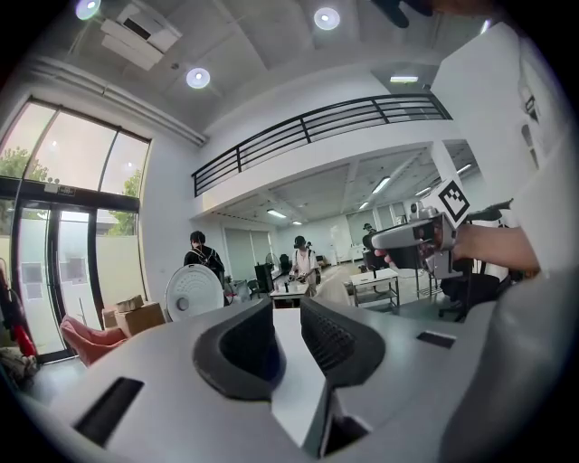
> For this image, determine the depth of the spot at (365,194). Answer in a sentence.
The depth is 4.57 metres.
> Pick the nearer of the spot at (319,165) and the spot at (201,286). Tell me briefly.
The spot at (201,286).
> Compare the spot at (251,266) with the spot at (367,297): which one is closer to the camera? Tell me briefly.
The spot at (367,297), by the look of it.
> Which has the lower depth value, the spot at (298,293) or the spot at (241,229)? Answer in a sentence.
The spot at (298,293) is closer.
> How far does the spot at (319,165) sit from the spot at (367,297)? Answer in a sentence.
It's about 2.32 metres.
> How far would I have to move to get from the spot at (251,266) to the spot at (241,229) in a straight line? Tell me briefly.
Roughly 1.44 metres.
